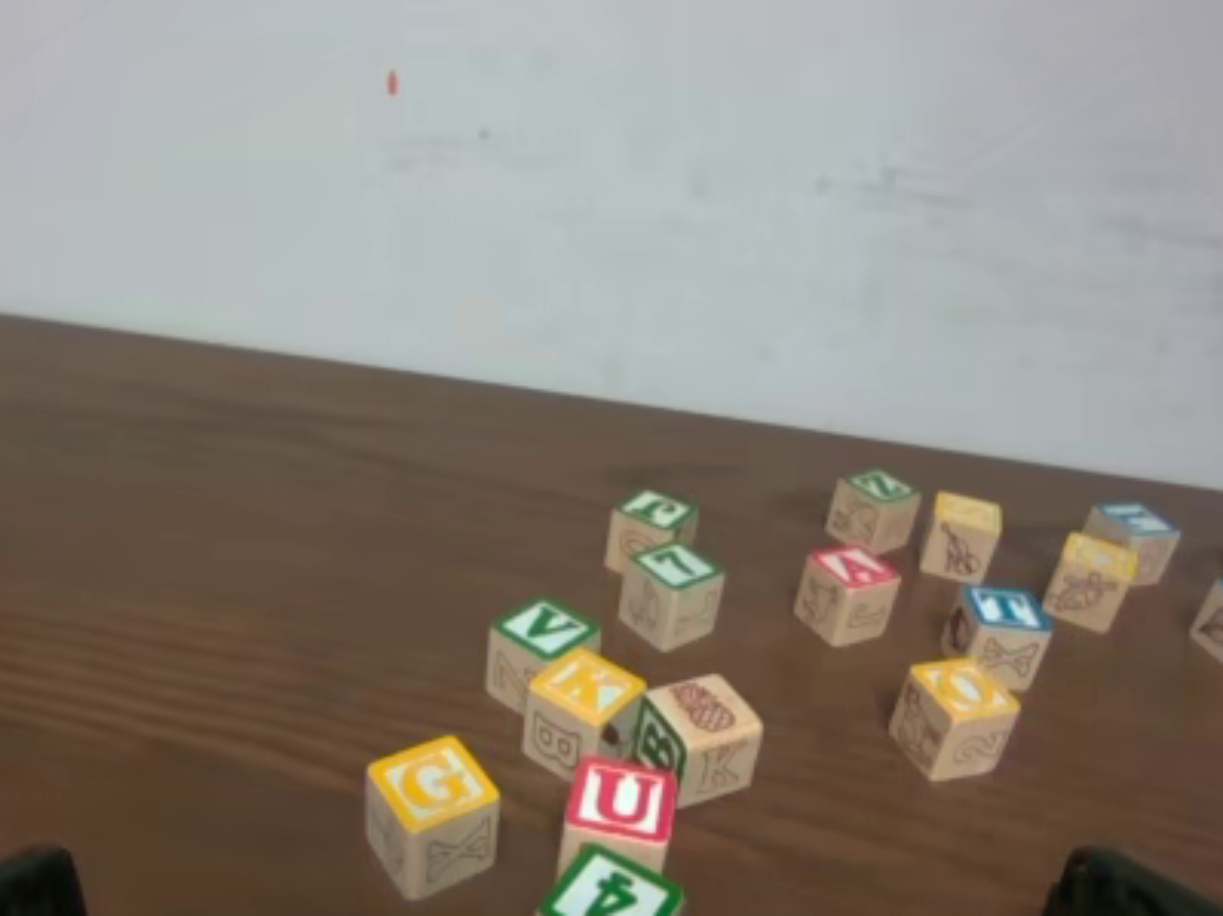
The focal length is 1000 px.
Question: Which horizontal direction in the camera image points from the yellow-faced cube at (1098, 565) toward the block at (433, 794): right or left?
Answer: Left.

Question: If the block at (433, 794) drifted to the right in the image and the yellow-faced cube at (1098, 565) didn't move, would the two get closer horizontally?
Answer: Yes.

Question: If the items were listed from top to bottom as they appear in the image, would the yellow-faced cube at (1098, 565) come before the block at (433, 794)?
Answer: Yes.

Question: A time-of-flight sensor at the camera times light round trips. Which gives the longer round trip: the block at (433, 794) or the yellow-faced cube at (1098, 565)?
Answer: The yellow-faced cube.

